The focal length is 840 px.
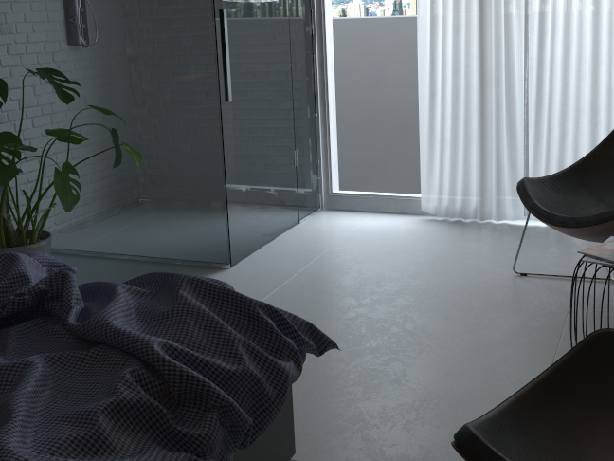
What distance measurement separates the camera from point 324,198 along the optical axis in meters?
5.25

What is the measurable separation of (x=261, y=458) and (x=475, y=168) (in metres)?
2.91

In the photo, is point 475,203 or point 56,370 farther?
point 475,203

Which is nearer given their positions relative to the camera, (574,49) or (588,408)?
(588,408)

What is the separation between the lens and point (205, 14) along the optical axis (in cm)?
390

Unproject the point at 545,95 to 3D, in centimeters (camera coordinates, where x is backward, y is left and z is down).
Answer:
(-450, -131, -74)

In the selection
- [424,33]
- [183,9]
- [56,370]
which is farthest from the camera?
[424,33]

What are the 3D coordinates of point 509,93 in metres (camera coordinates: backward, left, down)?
(-4.52, -1.11, -0.75)

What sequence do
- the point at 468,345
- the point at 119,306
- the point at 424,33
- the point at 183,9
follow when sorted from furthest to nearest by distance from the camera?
the point at 424,33
the point at 183,9
the point at 468,345
the point at 119,306

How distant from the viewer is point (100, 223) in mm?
4472

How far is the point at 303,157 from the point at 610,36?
1848mm

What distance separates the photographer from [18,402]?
64.2 inches

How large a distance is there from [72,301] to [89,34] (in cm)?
247

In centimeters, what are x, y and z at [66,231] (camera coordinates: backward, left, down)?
(-458, 129, 0)

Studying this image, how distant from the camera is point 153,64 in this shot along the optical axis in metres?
4.09

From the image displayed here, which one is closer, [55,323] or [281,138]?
[55,323]

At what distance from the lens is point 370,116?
16.5 ft

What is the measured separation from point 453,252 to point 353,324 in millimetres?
1049

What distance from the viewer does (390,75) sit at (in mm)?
4920

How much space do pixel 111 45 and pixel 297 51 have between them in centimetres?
111

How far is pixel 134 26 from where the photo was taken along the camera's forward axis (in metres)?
4.07

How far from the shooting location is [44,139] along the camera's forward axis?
4.48 m

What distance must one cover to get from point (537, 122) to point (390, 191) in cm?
103
